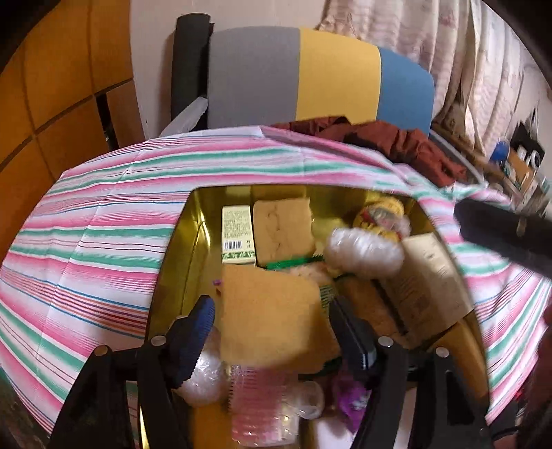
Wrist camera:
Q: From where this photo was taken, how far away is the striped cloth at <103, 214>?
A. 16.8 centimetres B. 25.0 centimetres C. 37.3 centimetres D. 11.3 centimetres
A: B
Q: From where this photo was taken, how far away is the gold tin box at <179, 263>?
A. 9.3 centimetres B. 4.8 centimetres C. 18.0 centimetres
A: C
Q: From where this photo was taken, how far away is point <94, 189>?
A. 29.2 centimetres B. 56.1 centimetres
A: A
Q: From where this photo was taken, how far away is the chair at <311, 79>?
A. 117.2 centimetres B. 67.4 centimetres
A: B
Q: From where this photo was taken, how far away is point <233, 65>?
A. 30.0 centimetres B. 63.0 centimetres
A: B
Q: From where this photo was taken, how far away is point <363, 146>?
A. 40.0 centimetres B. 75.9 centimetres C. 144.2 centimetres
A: A
